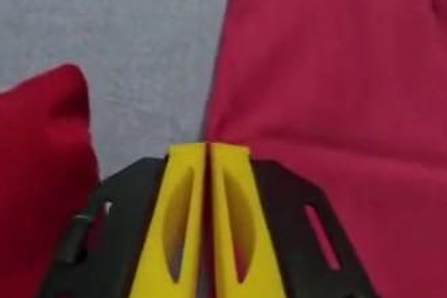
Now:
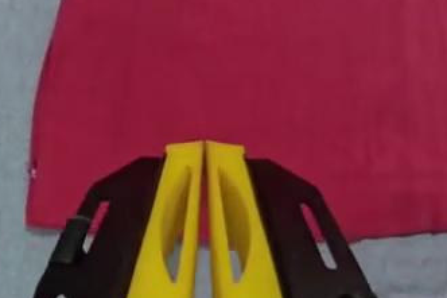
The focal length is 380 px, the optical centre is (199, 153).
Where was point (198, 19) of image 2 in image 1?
out of view
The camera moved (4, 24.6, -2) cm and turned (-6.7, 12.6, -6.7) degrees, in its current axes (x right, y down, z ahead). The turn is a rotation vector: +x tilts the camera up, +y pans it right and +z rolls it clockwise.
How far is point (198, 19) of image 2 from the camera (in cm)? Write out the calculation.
Same point in image 1: out of view, so can't triangulate
Estimated depth ≈ 21.0 cm
